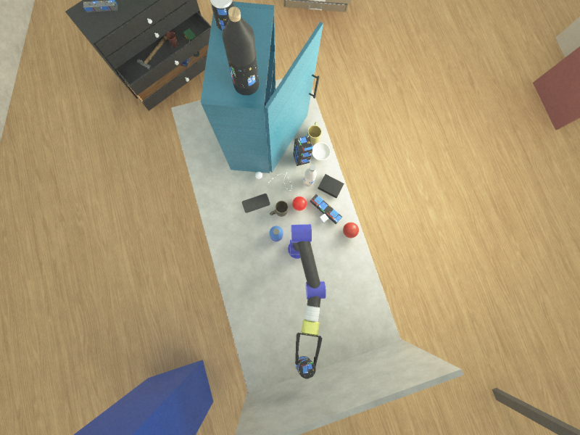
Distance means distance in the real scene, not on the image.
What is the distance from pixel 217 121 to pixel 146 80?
1.469 m

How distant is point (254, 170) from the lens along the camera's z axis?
177.1 centimetres

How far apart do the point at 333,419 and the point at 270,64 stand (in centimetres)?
138.4

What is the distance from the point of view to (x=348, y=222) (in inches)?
67.01

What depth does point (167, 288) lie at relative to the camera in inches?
94.24

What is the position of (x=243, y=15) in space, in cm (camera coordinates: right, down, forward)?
(-16.9, -73.0, 117.9)

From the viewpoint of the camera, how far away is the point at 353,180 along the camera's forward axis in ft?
8.500

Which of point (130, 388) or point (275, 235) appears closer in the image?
point (275, 235)

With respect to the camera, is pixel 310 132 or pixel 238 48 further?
pixel 310 132

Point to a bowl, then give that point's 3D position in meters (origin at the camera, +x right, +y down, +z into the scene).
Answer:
[321, 151], at (0.176, -0.371, 1.823)

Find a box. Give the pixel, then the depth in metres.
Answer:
(325,209), 1.730 metres

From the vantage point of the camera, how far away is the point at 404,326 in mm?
2399

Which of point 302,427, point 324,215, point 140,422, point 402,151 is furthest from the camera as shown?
point 402,151

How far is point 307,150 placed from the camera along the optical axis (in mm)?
1614

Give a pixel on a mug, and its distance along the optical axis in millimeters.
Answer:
[280, 208], 1756 millimeters

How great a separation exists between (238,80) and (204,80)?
0.159 meters

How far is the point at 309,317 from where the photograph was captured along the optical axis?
1.401 metres

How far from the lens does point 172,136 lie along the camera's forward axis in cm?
260.9

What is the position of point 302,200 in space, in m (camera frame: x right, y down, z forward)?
(0.066, -0.089, 1.702)

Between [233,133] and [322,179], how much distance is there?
24.03 inches
